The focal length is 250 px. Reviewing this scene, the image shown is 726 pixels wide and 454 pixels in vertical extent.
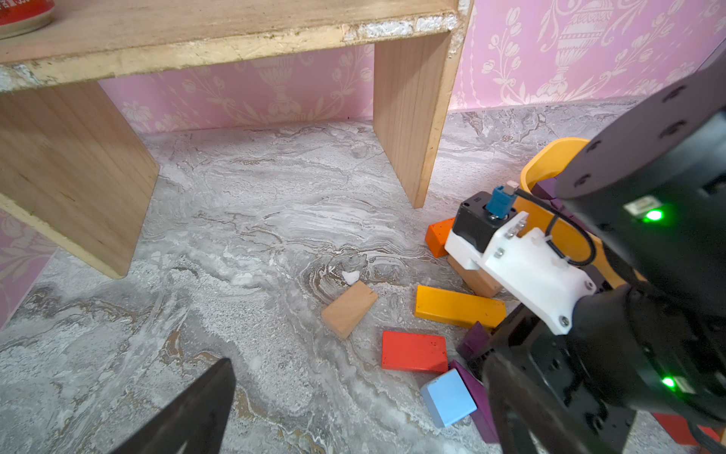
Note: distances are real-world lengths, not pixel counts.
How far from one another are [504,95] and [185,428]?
654 millimetres

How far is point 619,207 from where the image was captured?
9.0 cm

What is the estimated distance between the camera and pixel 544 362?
0.14 m

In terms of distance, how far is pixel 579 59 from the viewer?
19.53 inches

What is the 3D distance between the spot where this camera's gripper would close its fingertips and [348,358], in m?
0.17

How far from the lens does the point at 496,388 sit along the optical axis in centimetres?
8.8

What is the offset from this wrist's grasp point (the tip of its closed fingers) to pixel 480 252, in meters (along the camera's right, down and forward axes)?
(0.084, -0.031, 0.083)

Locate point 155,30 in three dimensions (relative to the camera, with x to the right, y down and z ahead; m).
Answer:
(-0.145, -0.127, 0.179)

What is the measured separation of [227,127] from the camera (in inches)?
20.47

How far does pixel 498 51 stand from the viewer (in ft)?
1.54

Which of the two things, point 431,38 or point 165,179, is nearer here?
point 431,38

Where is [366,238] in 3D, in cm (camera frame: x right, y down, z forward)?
(0.9, 2.0, 33.4)

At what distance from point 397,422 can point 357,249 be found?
170 mm

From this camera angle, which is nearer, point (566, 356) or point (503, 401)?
point (503, 401)

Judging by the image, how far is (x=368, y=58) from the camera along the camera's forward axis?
455 mm

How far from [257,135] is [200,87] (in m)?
0.13

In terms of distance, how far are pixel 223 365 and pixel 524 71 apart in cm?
64.3

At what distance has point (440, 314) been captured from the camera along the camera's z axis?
259 millimetres

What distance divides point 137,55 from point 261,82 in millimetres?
337

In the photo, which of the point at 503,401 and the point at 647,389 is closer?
the point at 503,401

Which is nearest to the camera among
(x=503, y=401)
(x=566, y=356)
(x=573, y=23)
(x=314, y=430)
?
(x=503, y=401)

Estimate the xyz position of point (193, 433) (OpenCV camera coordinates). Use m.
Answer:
(-0.049, 0.057, 0.074)

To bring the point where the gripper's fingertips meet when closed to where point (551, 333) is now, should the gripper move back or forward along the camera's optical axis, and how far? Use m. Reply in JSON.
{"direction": "forward", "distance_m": 0.057}

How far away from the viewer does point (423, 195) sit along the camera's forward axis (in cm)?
34.5

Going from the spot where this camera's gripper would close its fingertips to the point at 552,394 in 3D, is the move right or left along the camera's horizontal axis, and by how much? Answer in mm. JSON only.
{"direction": "right", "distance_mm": 103}

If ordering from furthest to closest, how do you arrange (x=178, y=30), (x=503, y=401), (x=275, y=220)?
(x=275, y=220) > (x=178, y=30) > (x=503, y=401)

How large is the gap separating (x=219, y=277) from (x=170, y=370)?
0.09 metres
